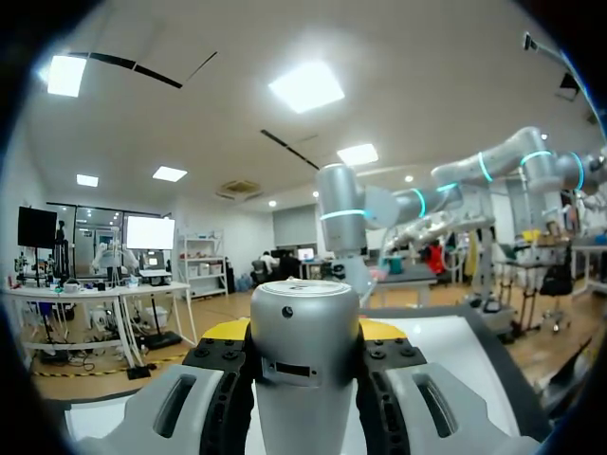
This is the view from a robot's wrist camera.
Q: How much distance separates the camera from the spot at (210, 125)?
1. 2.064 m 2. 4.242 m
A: 1
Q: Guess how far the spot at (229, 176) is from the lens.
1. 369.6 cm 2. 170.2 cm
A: 1
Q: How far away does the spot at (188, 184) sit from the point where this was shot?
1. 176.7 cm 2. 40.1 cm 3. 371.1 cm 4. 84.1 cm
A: 3
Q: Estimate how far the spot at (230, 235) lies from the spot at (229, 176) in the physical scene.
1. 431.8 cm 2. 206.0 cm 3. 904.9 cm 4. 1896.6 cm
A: 2
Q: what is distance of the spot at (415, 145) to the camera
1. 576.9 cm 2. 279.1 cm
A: 2
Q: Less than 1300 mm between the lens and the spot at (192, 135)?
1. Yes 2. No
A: 2
